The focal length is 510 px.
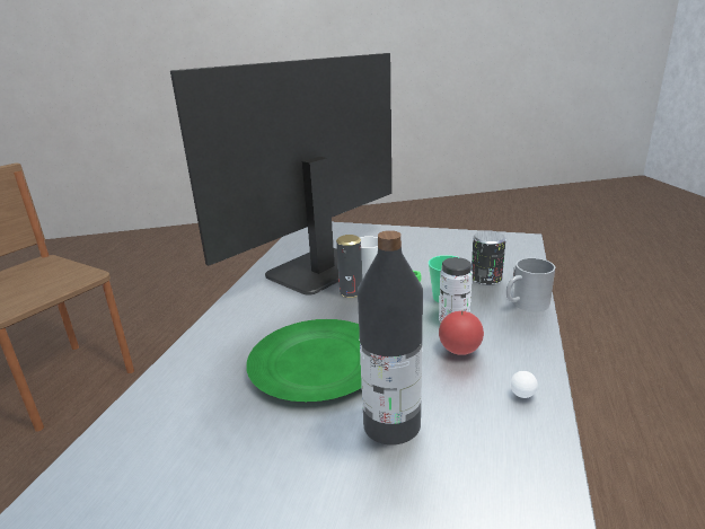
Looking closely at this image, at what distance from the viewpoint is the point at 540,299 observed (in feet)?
3.409

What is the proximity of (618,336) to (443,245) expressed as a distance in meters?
1.380

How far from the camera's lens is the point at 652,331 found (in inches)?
90.76

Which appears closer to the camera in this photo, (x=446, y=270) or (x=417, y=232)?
(x=446, y=270)

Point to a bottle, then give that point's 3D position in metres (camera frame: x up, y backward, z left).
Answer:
(390, 344), at (-0.105, -0.668, -0.051)

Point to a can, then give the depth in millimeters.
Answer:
[487, 257], 1136 millimeters

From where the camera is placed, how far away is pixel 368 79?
4.037 feet

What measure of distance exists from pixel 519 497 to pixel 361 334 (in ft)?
0.960

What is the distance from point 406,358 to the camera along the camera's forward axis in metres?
0.681

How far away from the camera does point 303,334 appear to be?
1.005 meters

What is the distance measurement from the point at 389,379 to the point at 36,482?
19.51 inches

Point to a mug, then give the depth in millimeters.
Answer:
(531, 284), 1028 millimeters

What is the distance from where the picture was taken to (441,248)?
1369 mm

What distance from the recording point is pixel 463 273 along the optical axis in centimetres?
95.5

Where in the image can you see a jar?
[455,287]

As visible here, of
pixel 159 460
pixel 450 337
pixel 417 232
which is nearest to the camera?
pixel 159 460

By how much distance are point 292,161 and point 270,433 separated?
0.588 m

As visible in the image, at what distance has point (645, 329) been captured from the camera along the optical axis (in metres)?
2.317

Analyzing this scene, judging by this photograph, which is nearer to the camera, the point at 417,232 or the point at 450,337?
the point at 450,337

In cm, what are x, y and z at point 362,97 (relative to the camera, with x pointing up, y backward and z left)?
(40.1, -123.2, -2.6)

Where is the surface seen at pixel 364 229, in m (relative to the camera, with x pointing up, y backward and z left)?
(0.104, -1.520, -0.039)
